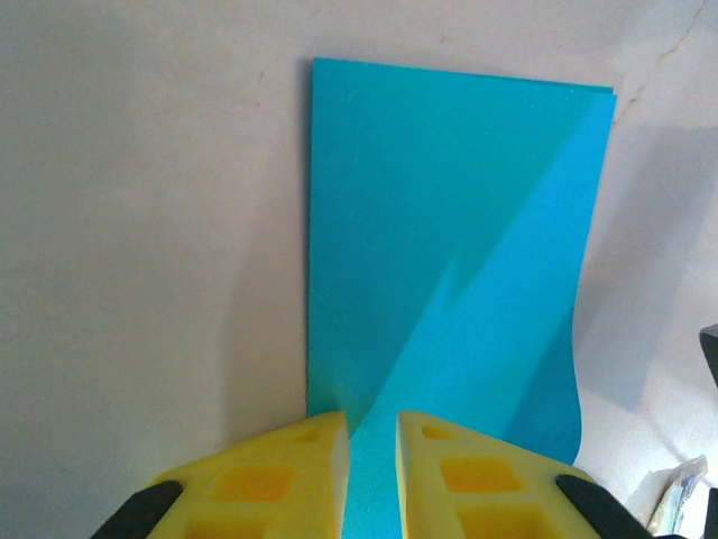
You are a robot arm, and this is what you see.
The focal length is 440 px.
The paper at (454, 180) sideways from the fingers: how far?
Right 1.8 centimetres
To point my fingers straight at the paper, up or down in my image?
Up
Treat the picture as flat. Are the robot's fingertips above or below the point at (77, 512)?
Above
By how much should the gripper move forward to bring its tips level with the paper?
2.1 centimetres
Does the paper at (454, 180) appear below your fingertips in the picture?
No
